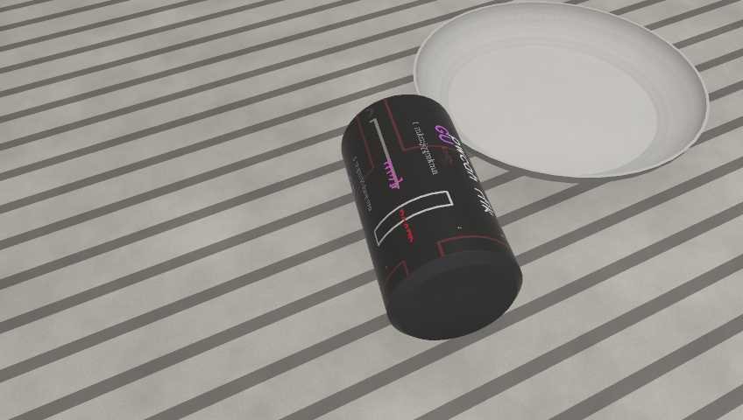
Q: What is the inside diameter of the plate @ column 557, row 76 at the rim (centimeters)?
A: 19
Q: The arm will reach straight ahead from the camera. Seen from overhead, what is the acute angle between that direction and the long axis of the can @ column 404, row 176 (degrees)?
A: 13
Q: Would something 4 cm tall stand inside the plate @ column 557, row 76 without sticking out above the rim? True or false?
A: False.
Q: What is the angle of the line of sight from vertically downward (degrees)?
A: 43
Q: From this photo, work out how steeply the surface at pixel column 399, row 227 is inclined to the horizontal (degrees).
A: 40
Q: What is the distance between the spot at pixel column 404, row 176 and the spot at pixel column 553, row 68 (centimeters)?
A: 22
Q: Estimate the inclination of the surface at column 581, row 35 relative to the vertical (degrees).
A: 54
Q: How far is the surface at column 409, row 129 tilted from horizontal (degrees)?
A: 2
